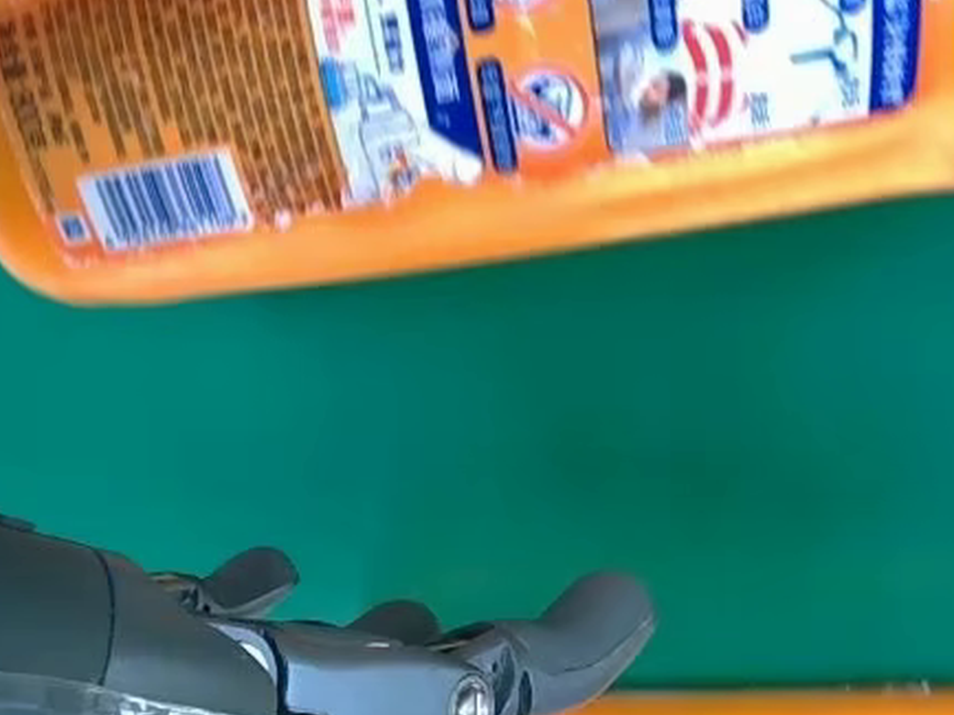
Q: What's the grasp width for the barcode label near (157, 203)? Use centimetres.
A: roughly 1.5 centimetres
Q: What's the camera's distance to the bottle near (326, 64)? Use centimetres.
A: Somewhere near 16.9 centimetres.
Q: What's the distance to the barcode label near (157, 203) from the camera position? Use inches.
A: Estimated at 7.4 inches.
